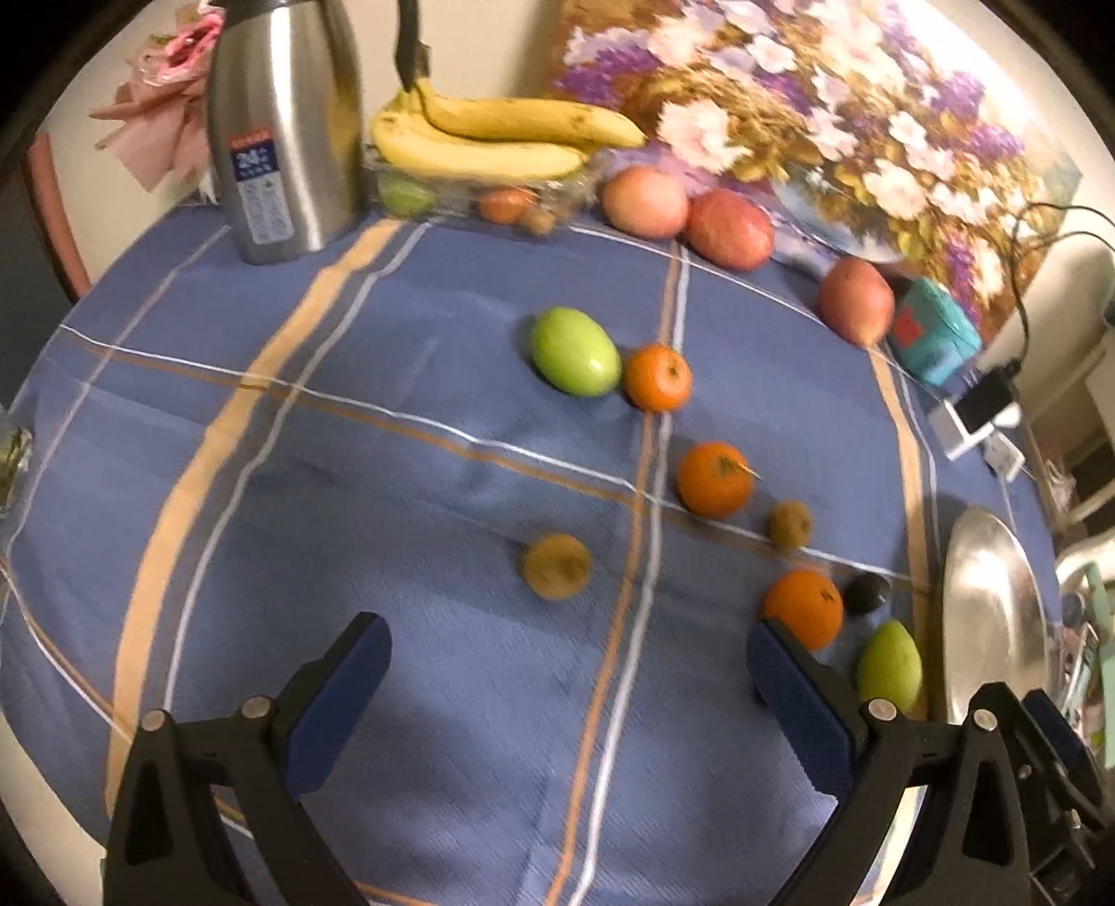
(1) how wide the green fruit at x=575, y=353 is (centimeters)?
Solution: 5.3 centimeters or so.
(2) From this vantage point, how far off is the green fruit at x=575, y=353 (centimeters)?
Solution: Roughly 20.1 centimeters from the viewpoint.
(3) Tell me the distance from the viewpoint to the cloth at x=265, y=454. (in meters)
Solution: It's 0.178 meters away.
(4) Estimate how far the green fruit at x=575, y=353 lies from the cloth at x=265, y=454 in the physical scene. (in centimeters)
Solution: It's about 16.6 centimeters.
